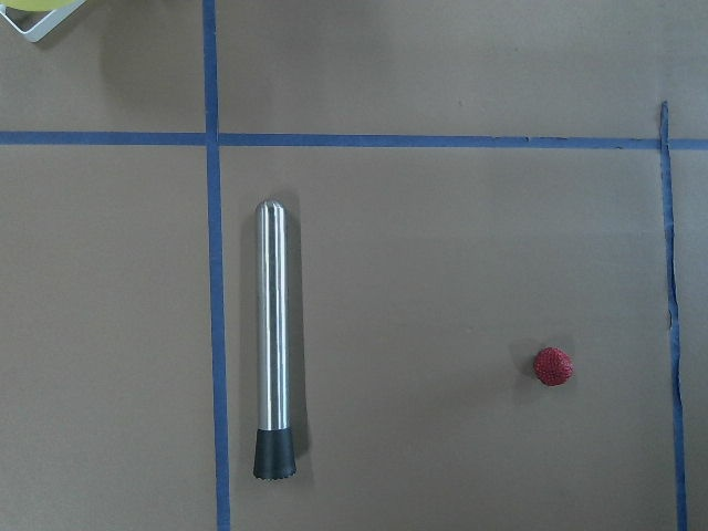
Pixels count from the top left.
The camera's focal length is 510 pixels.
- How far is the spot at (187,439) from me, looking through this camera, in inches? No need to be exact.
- 15 in
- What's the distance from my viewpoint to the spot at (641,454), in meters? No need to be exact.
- 0.46 m
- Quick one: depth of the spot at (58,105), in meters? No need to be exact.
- 0.38 m
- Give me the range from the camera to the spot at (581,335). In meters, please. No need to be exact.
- 0.45 m
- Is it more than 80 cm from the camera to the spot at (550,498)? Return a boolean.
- false
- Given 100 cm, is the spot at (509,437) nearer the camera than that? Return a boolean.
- true
